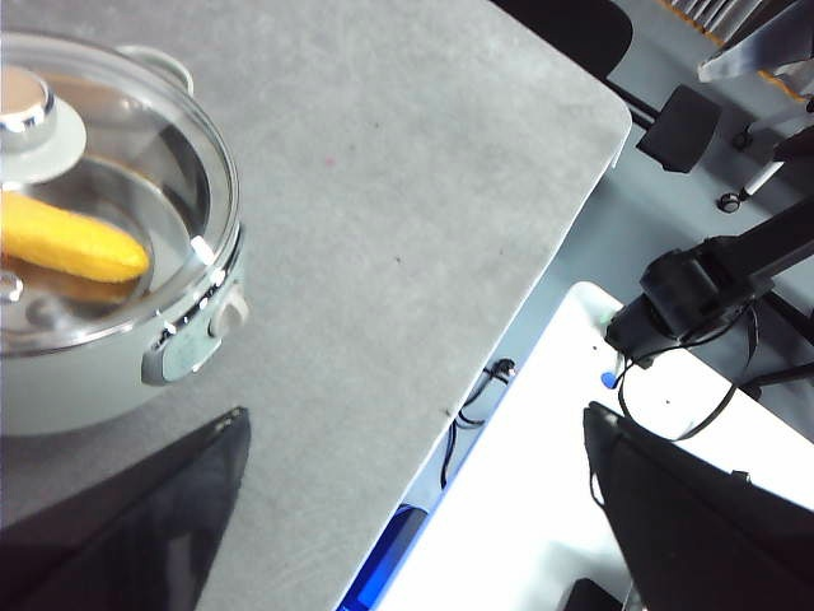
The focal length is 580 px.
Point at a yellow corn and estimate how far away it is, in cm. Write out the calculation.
Pixel: (55, 238)
Edge pixels: (61, 270), (80, 215)
Apparent size = √((80 - 61)² + (270 - 215)²) = 58 px
Real size ≈ 3.7 cm
Distance from the camera = focal length · real size / apparent size = 580 · 3.7 / 58 = 37.0 cm
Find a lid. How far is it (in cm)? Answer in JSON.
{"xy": [108, 143], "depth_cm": 43.3}
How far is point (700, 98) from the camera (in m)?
1.720
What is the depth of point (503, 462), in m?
0.516
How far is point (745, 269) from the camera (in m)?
0.514
